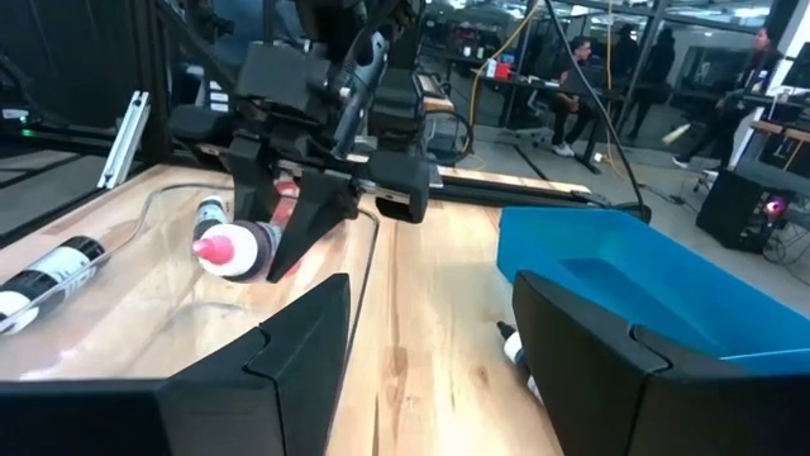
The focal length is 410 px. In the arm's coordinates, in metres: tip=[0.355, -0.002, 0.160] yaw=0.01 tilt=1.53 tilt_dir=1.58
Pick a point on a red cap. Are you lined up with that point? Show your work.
Red cap: pixel (211, 247)
Going straight down, the gripper lands: below the image
Error right in the image ≈ -0.100 m
Error up in the image ≈ 0.084 m
Image right, in the arm's axes = (cos(yaw), sin(yaw)) = (cos(0.01), sin(0.01)) = (1.000, 0.010)
Image up, in the arm's axes = (-sin(yaw), cos(yaw)) = (-0.010, 1.000)
Move = error right × image right + error up × image up = -0.100 × (1.000, 0.010) + 0.084 × (-0.010, 1.000) = (-0.101, 0.083) m
Target = tip + move = (0.355, -0.002) + (-0.101, 0.083) = (0.254, 0.081) m
Length of the move = √((-0.101)² + 0.083²) = 0.131 m
Lined up (within 0.02 m)? 0.131 ≥ 0.02, so no
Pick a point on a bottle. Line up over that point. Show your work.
Bottle: pixel (68, 259)
Going straight down, the gripper lands: below the image
Error right in the image ≈ -0.275 m
Error up in the image ≈ 0.202 m
Image right, in the arm's axes = (cos(yaw), sin(yaw)) = (cos(0.01), sin(0.01)) = (1.000, 0.010)
Image up, in the arm's axes = (-sin(yaw), cos(yaw)) = (-0.010, 1.000)
Move = error right × image right + error up × image up = -0.275 × (1.000, 0.010) + 0.202 × (-0.010, 1.000) = (-0.277, 0.199) m
Target = tip + move = (0.355, -0.002) + (-0.277, 0.199) = (0.078, 0.197) m
Length of the move = √((-0.277)² + 0.199²) = 0.341 m
Already lined up (within 0.02 m)? 0.341 ≥ 0.02, so no
